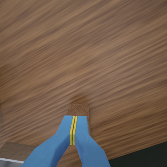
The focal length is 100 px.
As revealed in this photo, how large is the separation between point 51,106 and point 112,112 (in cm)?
13.6

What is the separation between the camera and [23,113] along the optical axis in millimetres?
219

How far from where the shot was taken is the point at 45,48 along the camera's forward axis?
0.175 m

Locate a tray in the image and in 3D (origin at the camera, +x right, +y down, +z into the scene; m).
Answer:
(14, 154), at (-0.158, 0.162, 0.221)

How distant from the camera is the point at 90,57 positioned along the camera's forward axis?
17.8 cm

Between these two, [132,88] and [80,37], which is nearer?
[80,37]

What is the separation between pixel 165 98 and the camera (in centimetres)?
19.8

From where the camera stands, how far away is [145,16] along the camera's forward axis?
156 mm

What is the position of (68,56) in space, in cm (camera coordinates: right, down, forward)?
(-2.8, -4.9, 17.9)

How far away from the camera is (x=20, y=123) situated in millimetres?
227

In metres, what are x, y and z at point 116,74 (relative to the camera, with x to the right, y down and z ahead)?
(0.063, -0.017, 0.186)

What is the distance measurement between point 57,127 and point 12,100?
0.385 ft

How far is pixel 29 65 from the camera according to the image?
18.5 cm

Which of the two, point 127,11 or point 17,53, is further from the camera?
point 17,53

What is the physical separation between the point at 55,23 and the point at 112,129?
0.811 feet

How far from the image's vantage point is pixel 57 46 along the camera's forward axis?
17.4 centimetres

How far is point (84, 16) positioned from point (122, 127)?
24.0cm
